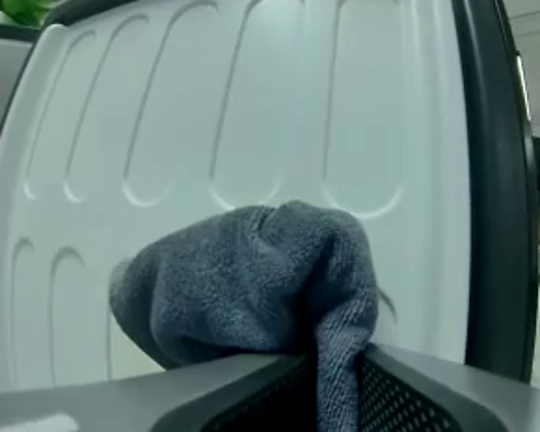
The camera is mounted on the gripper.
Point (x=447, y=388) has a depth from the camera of 58 millimetres.
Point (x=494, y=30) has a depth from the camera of 93 millimetres.
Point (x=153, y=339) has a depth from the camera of 118 millimetres.
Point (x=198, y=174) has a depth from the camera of 149 millimetres.
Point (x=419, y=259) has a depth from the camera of 106 millimetres.
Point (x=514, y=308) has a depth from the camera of 79 millimetres.
